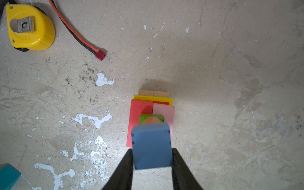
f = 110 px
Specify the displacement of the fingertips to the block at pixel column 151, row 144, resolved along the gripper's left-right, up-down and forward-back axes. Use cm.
0.1 centimetres right, 2.0 centimetres up, 0.5 centimetres back

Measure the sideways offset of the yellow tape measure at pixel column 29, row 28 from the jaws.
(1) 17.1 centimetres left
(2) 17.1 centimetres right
(1) 17.1 centimetres left

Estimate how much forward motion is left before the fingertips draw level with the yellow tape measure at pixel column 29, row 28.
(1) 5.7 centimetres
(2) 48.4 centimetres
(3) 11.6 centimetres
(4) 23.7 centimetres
(3) 11.6 centimetres

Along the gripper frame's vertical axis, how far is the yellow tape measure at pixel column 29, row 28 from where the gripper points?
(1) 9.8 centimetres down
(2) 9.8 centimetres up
(2) 9.8 centimetres up

